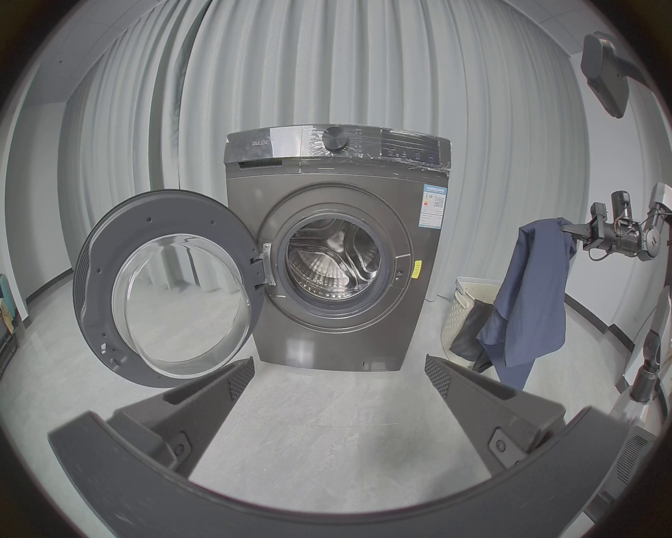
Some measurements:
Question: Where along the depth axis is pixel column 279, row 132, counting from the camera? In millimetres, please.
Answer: 370

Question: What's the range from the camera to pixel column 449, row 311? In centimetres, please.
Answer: 79.0

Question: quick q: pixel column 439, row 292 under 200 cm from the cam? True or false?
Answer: true

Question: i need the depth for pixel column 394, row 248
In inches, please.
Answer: 18.9

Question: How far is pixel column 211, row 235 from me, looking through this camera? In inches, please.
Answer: 13.3

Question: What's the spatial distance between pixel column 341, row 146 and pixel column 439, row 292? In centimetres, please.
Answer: 124.0

